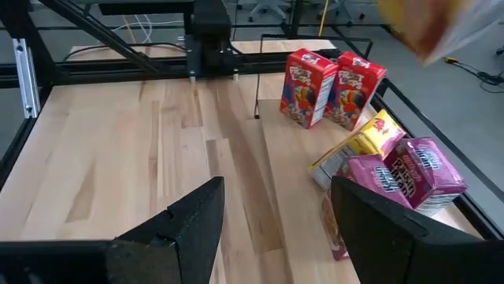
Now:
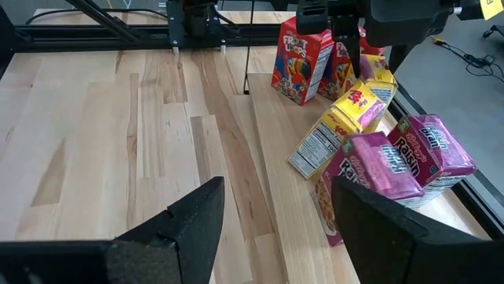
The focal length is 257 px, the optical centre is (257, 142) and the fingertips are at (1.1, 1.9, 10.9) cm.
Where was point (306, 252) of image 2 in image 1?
[312, 263]
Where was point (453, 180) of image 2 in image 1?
[447, 198]
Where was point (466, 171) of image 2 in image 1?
[458, 190]
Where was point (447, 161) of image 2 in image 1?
[439, 180]
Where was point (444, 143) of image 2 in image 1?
[436, 164]
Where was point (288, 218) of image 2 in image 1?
[295, 234]
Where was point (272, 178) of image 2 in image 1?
[281, 197]
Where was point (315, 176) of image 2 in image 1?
[321, 194]
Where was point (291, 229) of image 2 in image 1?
[298, 243]
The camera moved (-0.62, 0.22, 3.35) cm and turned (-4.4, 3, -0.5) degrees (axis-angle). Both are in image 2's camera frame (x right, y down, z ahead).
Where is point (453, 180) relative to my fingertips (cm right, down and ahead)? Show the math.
In image 1: (447, 198)
Lens distortion: small
Without the rotation = (447, 198) rotated by (4.4, -3, 0.5) degrees = (424, 178)
Parallax in x = 424 - 453 = -29 px
Pixels from centre = 424 - 257 = 167 px
Depth = (focal length * move right - pixels from centre * move ahead) / parallax = (257 * (-0.62) - 167 * 3.35) / (-29) = (-159.34 - 559.45) / (-29) = -718.79 / (-29) = 24.8 cm
Right of the camera ≈ 19.2 cm
Down from the camera ≈ 3.7 cm
From the fingertips = (right, down, depth) - fingertips = (19.2, 3.7, 24.8) - (1.1, 1.9, 10.9) = (18.1, 1.8, 13.9) cm
Between the fingers? no
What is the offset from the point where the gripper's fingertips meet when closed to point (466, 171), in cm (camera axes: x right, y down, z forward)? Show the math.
In image 1: (458, 190)
Lens distortion: small
Without the rotation = (458, 190) rotated by (4.4, -3, 0.5) degrees = (435, 170)
Parallax in x = 435 - 466 = -31 px
Pixels from centre = 435 - 257 = 178 px
Depth = (focal length * move right - pixels from centre * move ahead) / parallax = (257 * (-0.62) - 178 * 3.35) / (-31) = (-159.34 - 596.3) / (-31) = -755.64 / (-31) = 24.4 cm
Right of the camera ≈ 20.2 cm
Down from the camera ≈ 2.8 cm
From the fingertips = (right, down, depth) - fingertips = (20.2, 2.8, 24.4) - (1.1, 1.9, 10.9) = (19.1, 0.9, 13.5) cm
Between the fingers? no
